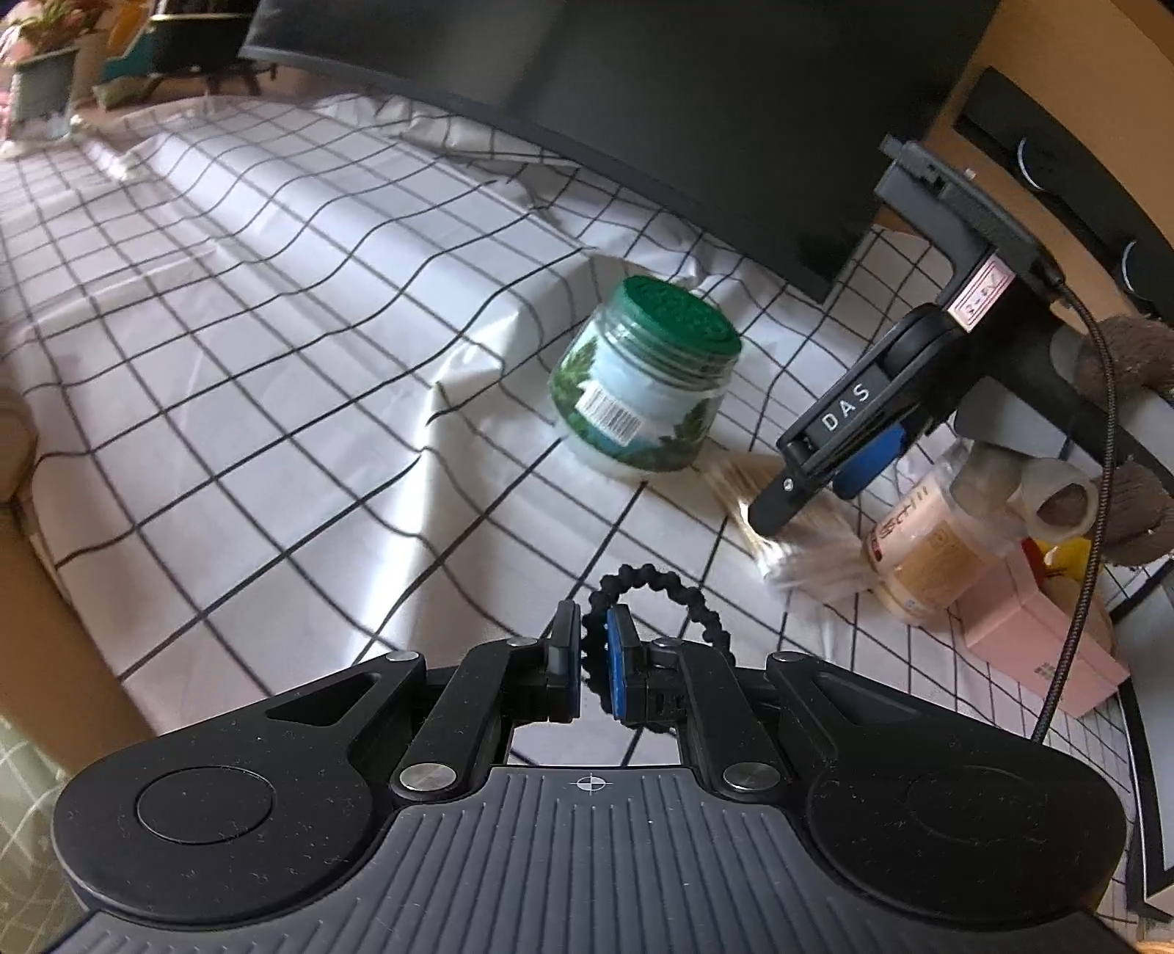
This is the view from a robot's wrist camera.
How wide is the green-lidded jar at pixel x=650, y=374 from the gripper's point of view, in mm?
74 millimeters, roughly.
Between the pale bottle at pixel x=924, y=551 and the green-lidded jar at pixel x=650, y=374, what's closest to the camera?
I'd say the green-lidded jar.
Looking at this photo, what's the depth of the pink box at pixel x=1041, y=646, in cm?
Maybe 29.3 centimeters.
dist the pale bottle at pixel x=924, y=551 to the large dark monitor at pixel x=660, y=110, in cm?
Roughly 35.9 centimeters.
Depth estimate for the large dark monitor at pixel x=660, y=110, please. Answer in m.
Looks like 0.341 meters.
